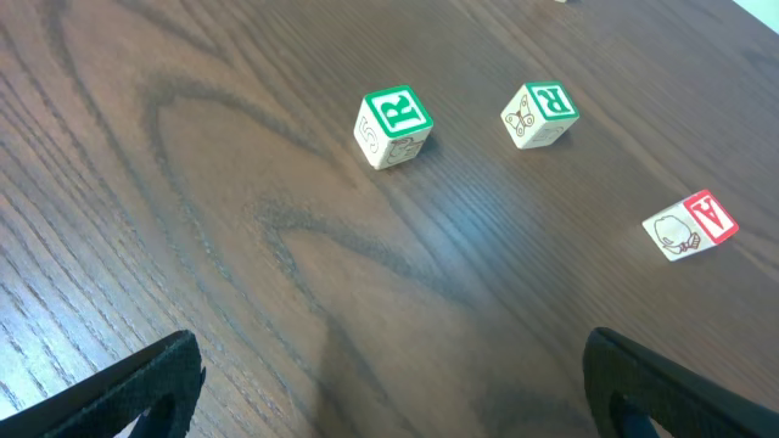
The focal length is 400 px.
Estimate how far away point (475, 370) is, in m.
0.188
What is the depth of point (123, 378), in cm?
7.3
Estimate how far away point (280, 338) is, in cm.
17.2
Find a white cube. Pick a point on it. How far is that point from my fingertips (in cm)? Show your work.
Where the fingertips would meet: at (385, 362), depth: about 9.5 cm
White cube: at (694, 225), depth: about 23.0 cm
Ahead = object depth - fingertip depth = 23.0 - 9.5 = 13.5 cm
Right of the fingertips: about 18.2 cm
Down from the fingertips: about -3.0 cm
Straight-line distance = sqrt(ahead^2 + right^2 + down^2) = sqrt(13.5^2 + 18.2^2 + (-3.0)^2) = 22.9 cm
